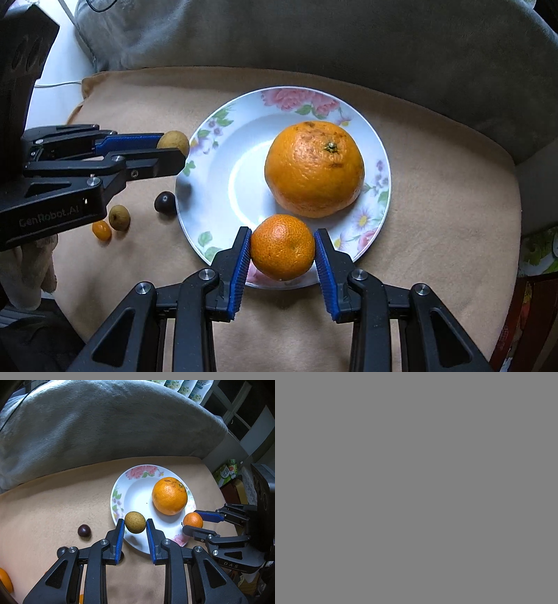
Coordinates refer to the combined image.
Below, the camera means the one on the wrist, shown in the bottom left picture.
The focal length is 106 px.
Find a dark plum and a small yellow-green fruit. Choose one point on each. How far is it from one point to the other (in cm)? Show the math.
Dark plum: pixel (84, 530), depth ≈ 14.7 cm
Small yellow-green fruit: pixel (135, 522), depth ≈ 11.2 cm
Offset in the image plane ≈ 8.6 cm
Depth offset = 14.7 - 11.2 = 3.5 cm
Straight-line distance = √(offset in the image plane² + depth offset²) = √(8.6² + 3.5²) = 9.3 cm
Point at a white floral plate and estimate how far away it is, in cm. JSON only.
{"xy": [135, 490], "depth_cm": 20.8}
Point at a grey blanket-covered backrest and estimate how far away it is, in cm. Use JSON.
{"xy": [103, 423], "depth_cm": 12.5}
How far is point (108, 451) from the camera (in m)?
0.186
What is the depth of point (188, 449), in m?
0.277
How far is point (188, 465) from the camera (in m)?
0.296
